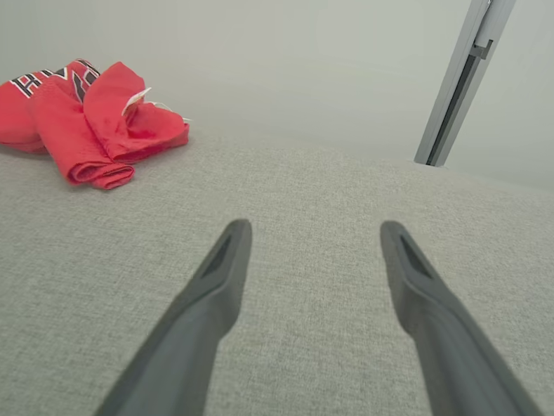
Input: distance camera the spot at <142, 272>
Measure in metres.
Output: 0.228m
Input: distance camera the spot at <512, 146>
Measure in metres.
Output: 0.658m
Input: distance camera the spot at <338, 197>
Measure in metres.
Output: 0.315m
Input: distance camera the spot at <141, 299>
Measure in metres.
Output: 0.212m
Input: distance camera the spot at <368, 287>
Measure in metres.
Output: 0.225m
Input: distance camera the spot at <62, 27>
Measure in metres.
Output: 0.703m
